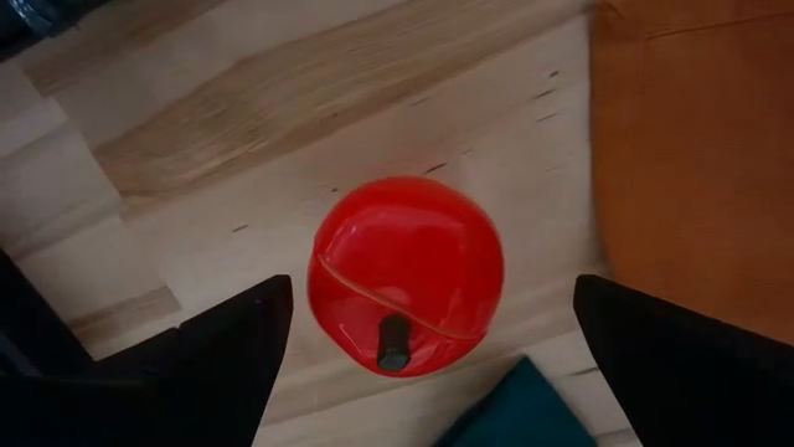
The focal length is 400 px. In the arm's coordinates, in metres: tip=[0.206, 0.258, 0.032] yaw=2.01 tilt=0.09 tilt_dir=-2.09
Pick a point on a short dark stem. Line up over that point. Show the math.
Short dark stem: pixel (393, 342)
Going straight down, the gripper lands at: (436, 297)
Error right in the picture ≈ -0.010 m
Error up in the picture ≈ -0.003 m
Picture right, in the arm's axes = (cos(yaw), sin(yaw)) = (cos(2.01), sin(2.01)) = (-0.425, 0.905)
Picture up, in the arm's axes = (-sin(yaw), cos(yaw)) = (-0.905, -0.425)
Move = error right * picture right + error up * picture up = -0.010 * (-0.425, 0.905) + (-0.003) * (-0.905, -0.425) = (0.007, -0.008) m
Goal = tip + move = (0.206, 0.258) + (0.007, -0.008) = (0.213, 0.250) m
Distance to move = sqrt(0.007^2 + (-0.008)^2) = 0.011 m
Lined up before moving (within 0.02 m)? 0.011 < 0.02, so yes
